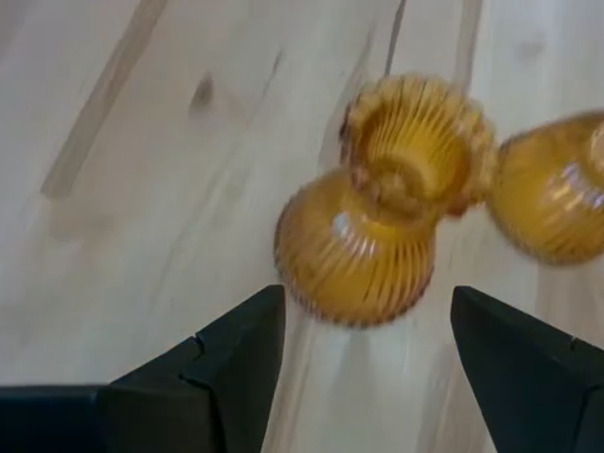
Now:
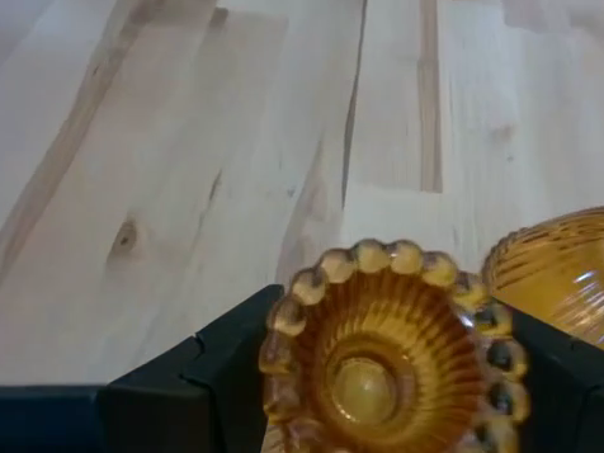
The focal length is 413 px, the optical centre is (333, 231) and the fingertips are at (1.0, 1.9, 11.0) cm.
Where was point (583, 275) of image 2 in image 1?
[569, 168]
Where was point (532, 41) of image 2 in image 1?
out of view
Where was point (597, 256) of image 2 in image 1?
[582, 152]
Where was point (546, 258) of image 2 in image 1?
[542, 153]
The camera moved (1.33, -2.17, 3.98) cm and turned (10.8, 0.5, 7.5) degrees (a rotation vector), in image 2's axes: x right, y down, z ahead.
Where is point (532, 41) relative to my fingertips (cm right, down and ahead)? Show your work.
Same point in image 1: out of view, so can't triangulate
Depth by eye ≈ 25.0 cm
Right of the camera ≈ 12.2 cm
Down from the camera ≈ -11.7 cm
Offset = (right, down, depth) − fingertips = (12.2, -11.7, 25.0) − (1.0, 1.9, 11.0) = (11.2, -13.6, 14.0) cm
If I closed now, would that point be between the fingertips? no
